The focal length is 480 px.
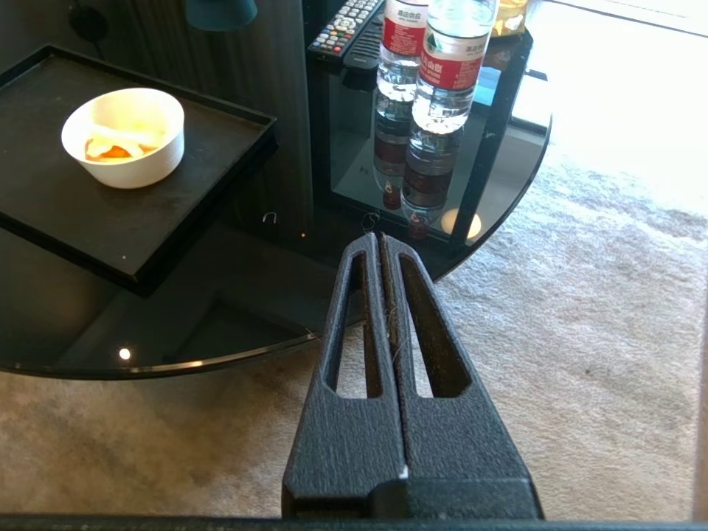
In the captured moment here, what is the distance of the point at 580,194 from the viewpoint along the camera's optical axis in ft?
3.602

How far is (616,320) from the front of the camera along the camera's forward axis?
0.910 meters

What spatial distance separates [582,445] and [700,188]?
0.740m

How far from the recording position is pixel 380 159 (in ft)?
1.709

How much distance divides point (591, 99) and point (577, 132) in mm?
159

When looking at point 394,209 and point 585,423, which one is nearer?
point 394,209

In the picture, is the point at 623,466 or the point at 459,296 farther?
the point at 459,296

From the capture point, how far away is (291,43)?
2.152 feet

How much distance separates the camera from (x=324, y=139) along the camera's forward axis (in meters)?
0.540

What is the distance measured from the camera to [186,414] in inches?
30.88

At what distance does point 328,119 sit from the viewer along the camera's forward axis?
0.559 metres

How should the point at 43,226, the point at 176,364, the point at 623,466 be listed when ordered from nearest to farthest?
the point at 176,364 < the point at 43,226 < the point at 623,466

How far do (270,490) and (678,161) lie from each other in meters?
1.197

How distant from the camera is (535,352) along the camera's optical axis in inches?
34.12

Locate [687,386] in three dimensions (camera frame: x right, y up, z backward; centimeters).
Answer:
(58.4, -21.1, -83.2)

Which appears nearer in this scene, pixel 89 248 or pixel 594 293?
pixel 89 248

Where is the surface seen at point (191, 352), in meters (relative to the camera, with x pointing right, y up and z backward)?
(-0.133, -0.071, -0.383)

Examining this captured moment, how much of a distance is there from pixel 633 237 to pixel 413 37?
30.30 inches

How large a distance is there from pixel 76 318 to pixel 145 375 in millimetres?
86

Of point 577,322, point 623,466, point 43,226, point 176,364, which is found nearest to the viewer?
point 176,364

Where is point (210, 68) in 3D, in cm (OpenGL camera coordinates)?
(-18.9, 25.9, -61.6)

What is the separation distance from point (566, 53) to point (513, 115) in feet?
3.574

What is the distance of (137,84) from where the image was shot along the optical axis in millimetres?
582
